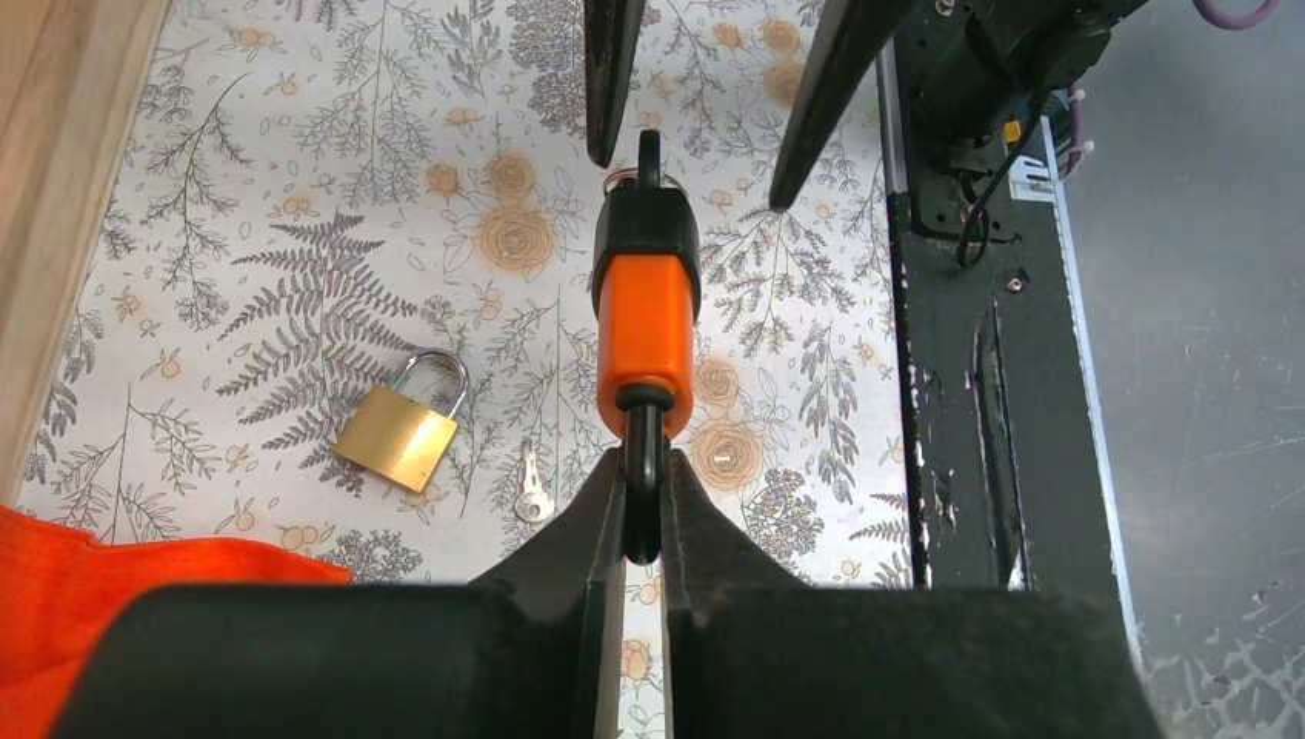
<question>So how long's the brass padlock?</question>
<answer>approx. 0.071 m</answer>
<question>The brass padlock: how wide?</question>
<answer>approx. 0.046 m</answer>
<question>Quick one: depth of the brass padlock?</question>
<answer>approx. 0.322 m</answer>
